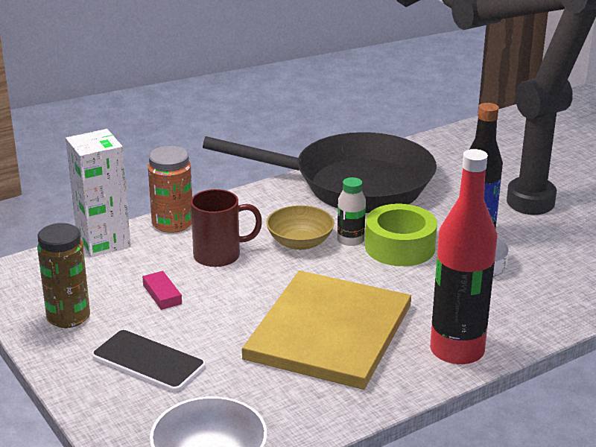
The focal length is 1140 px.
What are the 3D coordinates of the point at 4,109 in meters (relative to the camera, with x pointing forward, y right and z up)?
(3.508, -0.905, 0.350)

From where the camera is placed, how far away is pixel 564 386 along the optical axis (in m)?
2.845

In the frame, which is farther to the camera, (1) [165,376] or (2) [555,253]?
(2) [555,253]

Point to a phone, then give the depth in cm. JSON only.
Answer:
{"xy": [149, 360], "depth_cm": 154.4}

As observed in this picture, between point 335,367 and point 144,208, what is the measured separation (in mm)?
2171

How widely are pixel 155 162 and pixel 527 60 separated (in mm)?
1864

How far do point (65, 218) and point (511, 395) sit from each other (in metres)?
1.516

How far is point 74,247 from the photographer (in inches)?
61.62

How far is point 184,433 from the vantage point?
1.410 meters

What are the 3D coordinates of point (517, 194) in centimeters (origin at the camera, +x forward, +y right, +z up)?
(189.6, 36.5, 4.8)

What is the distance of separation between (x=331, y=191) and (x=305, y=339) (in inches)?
15.05

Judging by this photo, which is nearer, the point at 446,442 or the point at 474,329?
the point at 474,329

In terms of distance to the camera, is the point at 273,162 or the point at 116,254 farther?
the point at 273,162

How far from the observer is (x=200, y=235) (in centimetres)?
174.0

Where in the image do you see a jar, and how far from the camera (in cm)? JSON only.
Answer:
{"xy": [63, 275], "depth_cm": 156.9}

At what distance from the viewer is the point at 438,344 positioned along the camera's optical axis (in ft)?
5.098

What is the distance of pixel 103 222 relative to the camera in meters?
1.764

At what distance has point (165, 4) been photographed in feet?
14.139

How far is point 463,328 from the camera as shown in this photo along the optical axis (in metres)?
1.521
